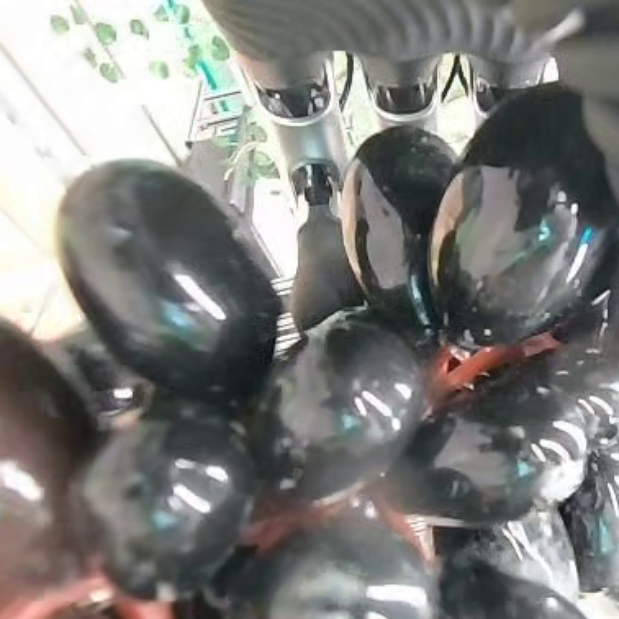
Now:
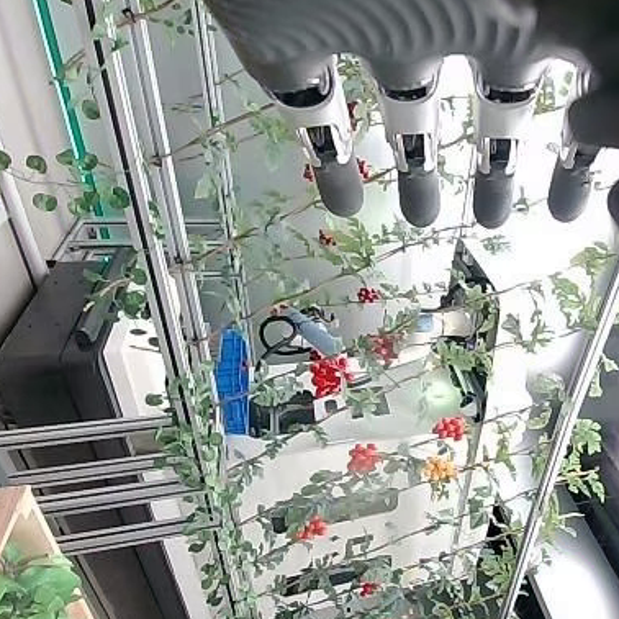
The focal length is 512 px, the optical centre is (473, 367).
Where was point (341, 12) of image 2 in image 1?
on the gripper
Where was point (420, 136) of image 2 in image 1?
moved
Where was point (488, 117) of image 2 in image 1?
moved
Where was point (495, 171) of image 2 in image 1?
moved
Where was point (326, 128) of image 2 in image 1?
moved
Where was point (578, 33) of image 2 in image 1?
on the gripper
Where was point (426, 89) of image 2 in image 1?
moved
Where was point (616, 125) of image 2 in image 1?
on the gripper
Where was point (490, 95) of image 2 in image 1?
moved
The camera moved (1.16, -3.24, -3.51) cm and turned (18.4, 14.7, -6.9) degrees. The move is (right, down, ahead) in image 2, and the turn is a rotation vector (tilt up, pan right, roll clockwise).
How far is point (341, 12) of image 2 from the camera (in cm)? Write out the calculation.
Match in image 1: it moves with the camera, so can't triangulate
Depth ≈ 7.3 cm
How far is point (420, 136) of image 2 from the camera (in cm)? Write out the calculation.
Match in image 1: it moved, so can't triangulate
Depth ≈ 15.7 cm
